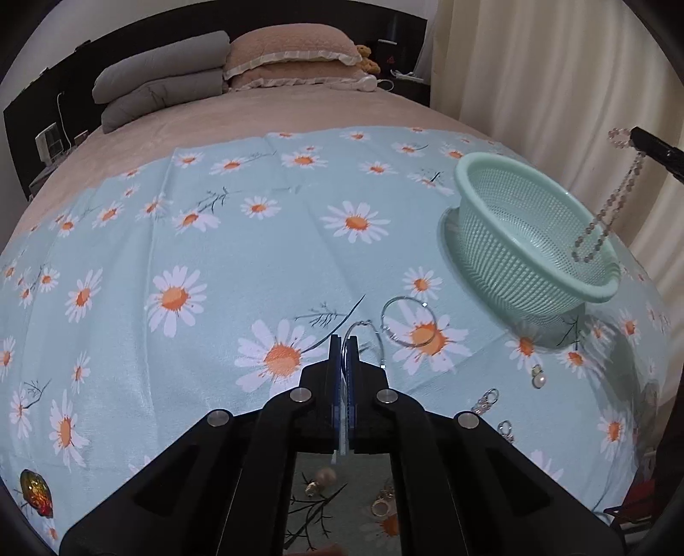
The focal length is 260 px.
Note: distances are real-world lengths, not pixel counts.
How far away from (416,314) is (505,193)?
0.726 ft

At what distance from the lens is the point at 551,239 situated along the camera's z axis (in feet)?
0.858

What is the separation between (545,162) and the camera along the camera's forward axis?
33.25 inches

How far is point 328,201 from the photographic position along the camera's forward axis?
10.94 inches

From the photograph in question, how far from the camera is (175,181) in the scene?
29.1 centimetres

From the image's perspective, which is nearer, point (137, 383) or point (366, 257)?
point (137, 383)

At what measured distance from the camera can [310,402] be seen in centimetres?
7.4

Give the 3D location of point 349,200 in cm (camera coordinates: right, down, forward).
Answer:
(0.9, -8.5, 28.2)

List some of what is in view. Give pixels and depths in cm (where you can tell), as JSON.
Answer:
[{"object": "amber brooch", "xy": [36, 498]}, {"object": "basket", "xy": [526, 240]}, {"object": "thin silver hoop earring", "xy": [371, 332]}, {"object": "bracelet", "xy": [603, 218]}, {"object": "daisy cloth", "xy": [214, 265], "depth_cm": 20.0}, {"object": "pearl drop", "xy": [540, 377], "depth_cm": 16.5}]

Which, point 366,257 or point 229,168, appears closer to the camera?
point 366,257

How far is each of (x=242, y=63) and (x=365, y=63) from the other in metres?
0.801

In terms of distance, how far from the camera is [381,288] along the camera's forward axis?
20.7cm

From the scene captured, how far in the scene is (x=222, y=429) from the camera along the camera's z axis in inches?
2.35

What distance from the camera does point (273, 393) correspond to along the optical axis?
0.143 m

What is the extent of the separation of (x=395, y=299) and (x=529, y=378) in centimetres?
13.7

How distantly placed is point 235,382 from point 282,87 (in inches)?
47.87

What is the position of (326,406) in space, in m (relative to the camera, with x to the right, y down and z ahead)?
(-0.005, 0.040, 0.076)

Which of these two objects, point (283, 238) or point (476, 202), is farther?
point (283, 238)
